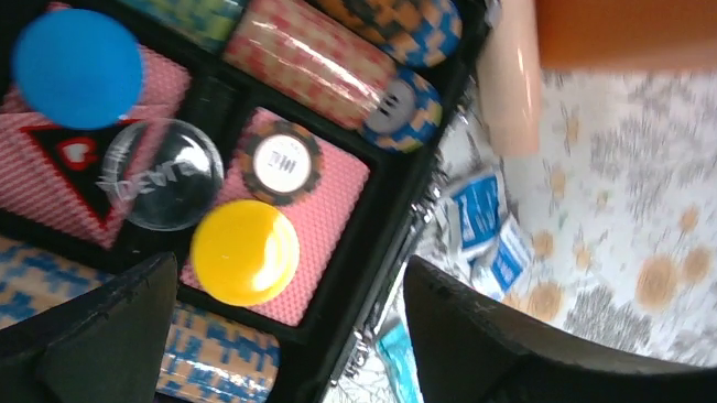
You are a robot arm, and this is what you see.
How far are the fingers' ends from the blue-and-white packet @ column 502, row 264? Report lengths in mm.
The blue-and-white packet @ column 502, row 264 is 196 millimetres away.
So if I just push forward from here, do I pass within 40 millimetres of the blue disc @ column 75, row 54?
no
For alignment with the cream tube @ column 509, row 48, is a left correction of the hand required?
no
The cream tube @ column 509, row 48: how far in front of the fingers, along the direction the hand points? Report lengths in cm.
About 14.5 centimetres.
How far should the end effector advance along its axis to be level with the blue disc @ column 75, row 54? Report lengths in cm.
Looks like 8.9 centimetres.
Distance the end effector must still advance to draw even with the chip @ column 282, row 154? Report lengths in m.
Looks like 0.079 metres.
